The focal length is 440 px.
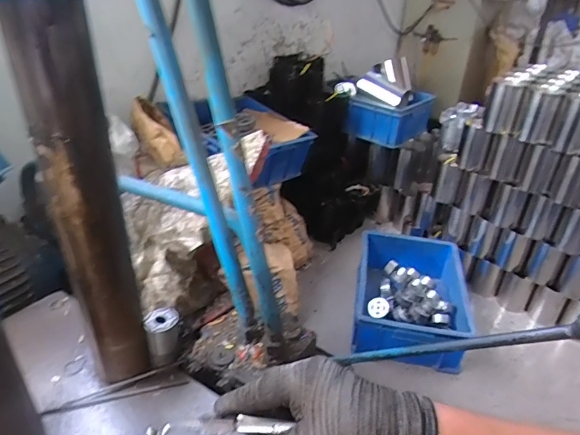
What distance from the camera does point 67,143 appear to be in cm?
38.3

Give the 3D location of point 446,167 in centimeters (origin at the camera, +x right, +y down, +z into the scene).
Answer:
(48.8, -15.5, 133.1)

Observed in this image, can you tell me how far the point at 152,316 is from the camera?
0.543 m

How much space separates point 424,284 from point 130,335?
35.03 inches

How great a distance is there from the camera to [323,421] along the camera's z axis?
0.331 m

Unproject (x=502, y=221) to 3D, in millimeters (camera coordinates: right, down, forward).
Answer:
(645, 12, 1293)

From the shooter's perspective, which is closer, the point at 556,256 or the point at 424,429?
the point at 424,429

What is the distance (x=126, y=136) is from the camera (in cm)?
101.2

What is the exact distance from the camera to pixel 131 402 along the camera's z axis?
1.698 feet

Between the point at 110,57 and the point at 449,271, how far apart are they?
1.110m

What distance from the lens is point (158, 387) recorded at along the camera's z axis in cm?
53.4

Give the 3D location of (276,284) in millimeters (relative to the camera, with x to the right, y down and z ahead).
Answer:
(-35, 174, 1145)

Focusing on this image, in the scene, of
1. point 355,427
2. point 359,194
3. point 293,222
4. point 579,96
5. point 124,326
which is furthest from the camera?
point 359,194

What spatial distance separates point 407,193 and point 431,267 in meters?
0.322

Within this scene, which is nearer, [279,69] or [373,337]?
[373,337]

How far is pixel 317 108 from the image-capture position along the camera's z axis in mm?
1505

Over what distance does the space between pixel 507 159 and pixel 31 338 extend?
46.39 inches

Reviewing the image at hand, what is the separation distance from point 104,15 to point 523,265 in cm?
131.0

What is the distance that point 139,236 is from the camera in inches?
30.80

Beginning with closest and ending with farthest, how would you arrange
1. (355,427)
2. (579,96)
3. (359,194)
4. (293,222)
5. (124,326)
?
1. (355,427)
2. (124,326)
3. (579,96)
4. (293,222)
5. (359,194)

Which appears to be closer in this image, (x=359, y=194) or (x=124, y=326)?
(x=124, y=326)

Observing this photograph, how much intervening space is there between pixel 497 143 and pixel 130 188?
38.79 inches

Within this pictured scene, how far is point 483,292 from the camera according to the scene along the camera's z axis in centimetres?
140.5
